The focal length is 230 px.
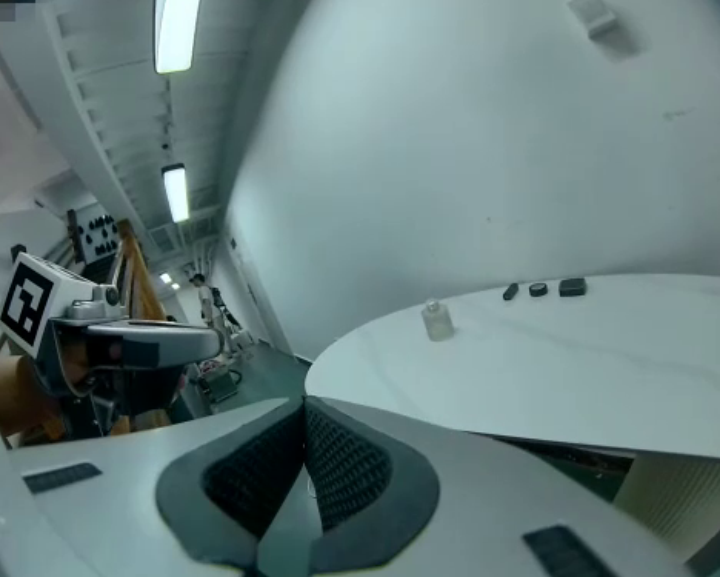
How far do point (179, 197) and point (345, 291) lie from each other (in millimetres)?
1990

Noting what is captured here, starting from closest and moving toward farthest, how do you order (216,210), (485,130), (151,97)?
(485,130), (151,97), (216,210)

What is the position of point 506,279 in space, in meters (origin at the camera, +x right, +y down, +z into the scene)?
(0.476, -0.029, 0.719)

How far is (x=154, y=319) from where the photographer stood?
1.807m

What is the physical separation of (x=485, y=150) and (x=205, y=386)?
297.2 centimetres

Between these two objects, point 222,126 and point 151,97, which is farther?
point 222,126

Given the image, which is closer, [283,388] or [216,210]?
[283,388]

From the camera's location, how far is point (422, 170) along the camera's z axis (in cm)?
77.2

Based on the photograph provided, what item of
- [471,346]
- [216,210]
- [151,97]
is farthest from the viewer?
[216,210]

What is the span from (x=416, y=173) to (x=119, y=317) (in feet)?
2.930

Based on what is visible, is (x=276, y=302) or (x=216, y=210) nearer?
(x=276, y=302)

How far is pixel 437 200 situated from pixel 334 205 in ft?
1.864

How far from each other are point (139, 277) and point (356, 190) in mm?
2356

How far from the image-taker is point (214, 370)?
89.32 inches

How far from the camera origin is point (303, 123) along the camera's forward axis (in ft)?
3.441

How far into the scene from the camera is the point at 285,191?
4.744 ft

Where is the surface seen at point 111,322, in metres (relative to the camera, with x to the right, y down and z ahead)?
(-0.216, 0.031, 0.131)

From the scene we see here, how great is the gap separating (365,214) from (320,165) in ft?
1.236

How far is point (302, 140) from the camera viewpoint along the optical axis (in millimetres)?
1118

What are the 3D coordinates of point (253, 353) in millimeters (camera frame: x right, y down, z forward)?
(-1829, 1147, 3659)

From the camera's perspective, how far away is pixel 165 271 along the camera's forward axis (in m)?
3.252

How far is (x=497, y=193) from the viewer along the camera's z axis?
2.091ft

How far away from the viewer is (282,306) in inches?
95.09
